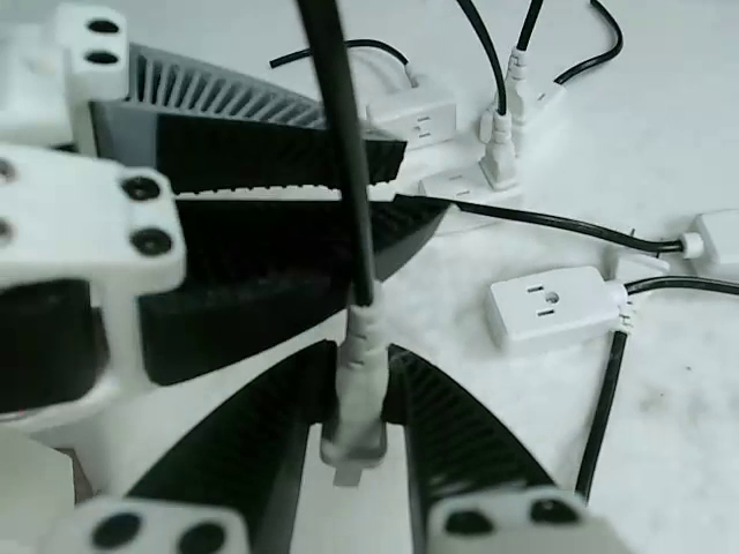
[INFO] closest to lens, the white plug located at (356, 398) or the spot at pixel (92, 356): the spot at pixel (92, 356)
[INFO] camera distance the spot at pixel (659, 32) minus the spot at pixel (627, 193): 8 cm
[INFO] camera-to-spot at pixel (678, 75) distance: 33 cm
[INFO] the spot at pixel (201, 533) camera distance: 7 cm
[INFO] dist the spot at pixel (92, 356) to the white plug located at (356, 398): 6 cm
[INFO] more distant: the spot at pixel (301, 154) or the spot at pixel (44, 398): the spot at pixel (301, 154)
